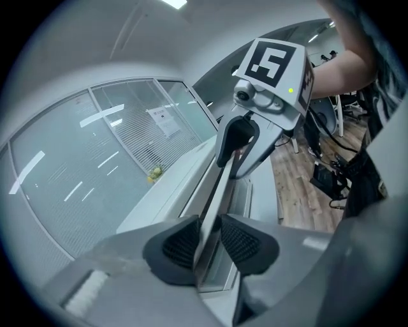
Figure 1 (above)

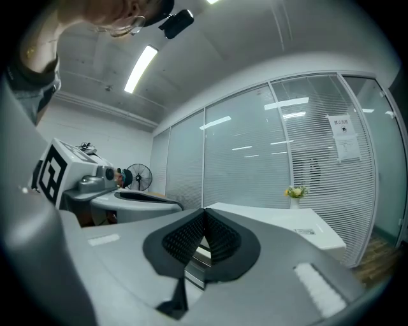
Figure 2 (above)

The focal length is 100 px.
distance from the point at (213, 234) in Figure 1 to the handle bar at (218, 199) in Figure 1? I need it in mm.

44mm

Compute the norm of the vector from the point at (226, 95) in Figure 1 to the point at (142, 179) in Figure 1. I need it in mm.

5086mm

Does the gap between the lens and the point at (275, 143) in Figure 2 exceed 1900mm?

no

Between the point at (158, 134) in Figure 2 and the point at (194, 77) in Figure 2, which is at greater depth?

the point at (158, 134) in Figure 2

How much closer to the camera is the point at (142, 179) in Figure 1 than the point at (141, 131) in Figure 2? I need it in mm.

1945mm

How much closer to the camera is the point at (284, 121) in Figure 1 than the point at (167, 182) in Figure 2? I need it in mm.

1924mm

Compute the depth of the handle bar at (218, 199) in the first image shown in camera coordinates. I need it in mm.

123mm

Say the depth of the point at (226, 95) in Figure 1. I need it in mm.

4059mm

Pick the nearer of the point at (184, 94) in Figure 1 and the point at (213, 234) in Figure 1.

the point at (213, 234) in Figure 1

